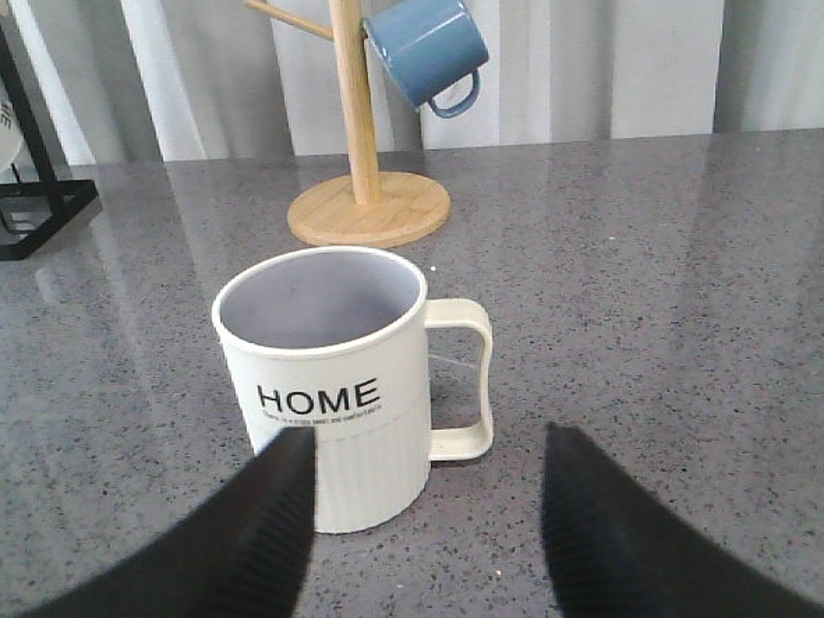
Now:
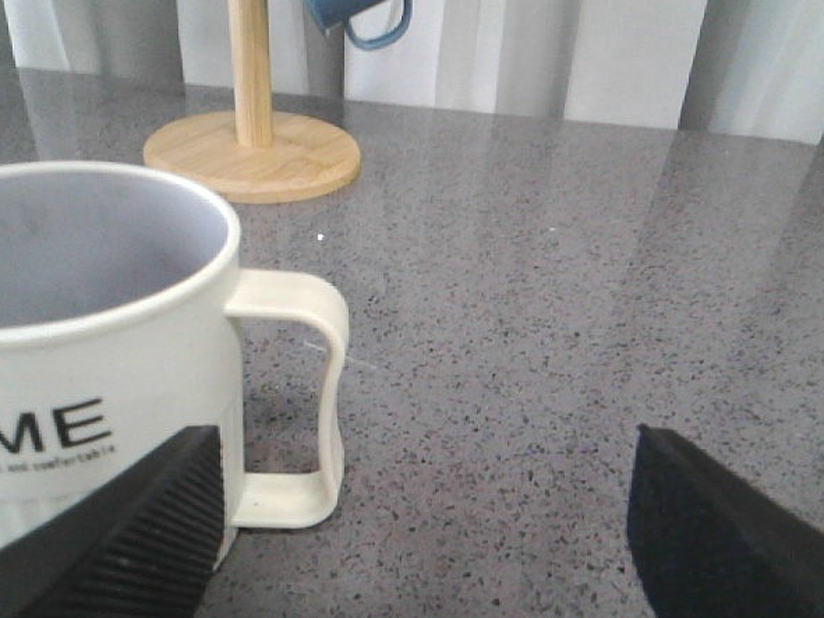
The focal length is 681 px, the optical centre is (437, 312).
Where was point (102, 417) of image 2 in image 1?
[376, 389]
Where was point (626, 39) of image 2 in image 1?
[656, 66]
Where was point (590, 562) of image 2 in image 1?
[662, 467]
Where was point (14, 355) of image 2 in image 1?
[340, 358]
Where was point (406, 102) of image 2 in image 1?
[475, 144]
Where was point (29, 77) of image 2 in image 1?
[178, 168]
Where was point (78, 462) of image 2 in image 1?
[364, 415]
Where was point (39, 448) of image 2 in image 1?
[347, 408]
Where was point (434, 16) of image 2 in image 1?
[492, 72]
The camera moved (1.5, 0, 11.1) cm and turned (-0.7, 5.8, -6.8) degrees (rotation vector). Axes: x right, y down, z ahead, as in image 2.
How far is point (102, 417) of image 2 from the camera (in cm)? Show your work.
In image 1: (376, 389)
Lens distortion: small
Corrected for the turn = (376, 389) rotated by (0.7, -5.8, 6.8) degrees = (298, 370)
Disparity in x = 298 - 102 = 196 px
Pixels from centre = 298 - 437 = -139 px
Depth = (focal length × move right - pixels from centre × move ahead) / disparity = (681 × 1.5 - (-139) × 11.1) / 196 = (1021.5 - (-1542.9)) / 196 = 2564.4 / 196 = 13.1 cm
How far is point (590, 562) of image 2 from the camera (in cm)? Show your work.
In image 1: (662, 467)
Lens distortion: small
Corrected for the turn = (662, 467) rotated by (0.7, -5.8, 6.8) degrees = (569, 475)
Disparity in y = 475 - 562 = -87 px
Pixels from centre = 475 - 312 = 163 px
Depth = (focal length × move down - pixels from centre × move ahead) / disparity = (681 × 0 - 163 × 11.1) / (-87) = (0 - 1809.3) / (-87) = -1809.3 / (-87) = 20.8 cm
